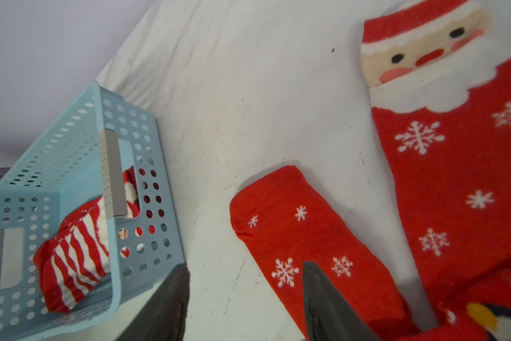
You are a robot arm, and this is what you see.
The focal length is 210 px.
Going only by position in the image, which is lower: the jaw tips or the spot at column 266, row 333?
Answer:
The spot at column 266, row 333
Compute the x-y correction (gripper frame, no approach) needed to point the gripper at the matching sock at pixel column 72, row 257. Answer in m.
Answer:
Left: 0.229m, down: 0.157m
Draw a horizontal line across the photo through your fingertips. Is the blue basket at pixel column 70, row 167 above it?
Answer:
Yes
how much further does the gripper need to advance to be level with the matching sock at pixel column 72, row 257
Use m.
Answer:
About 0.133m
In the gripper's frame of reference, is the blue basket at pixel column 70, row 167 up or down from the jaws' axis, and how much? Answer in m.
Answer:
Down: 0.090m
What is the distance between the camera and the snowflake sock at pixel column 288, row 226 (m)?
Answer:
About 0.184m
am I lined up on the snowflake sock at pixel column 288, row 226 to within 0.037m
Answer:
No
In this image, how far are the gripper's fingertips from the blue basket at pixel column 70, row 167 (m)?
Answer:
About 0.384m
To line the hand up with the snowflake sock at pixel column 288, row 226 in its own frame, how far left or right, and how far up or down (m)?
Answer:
Right: 0.038m, down: 0.046m
